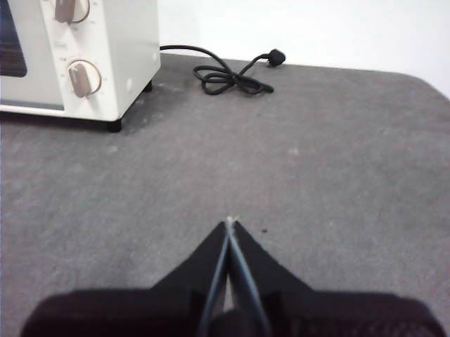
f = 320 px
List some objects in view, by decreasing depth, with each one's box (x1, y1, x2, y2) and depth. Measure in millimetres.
1. black power cord: [160, 45, 285, 95], 555 mm
2. white toaster oven: [0, 0, 160, 128], 335 mm

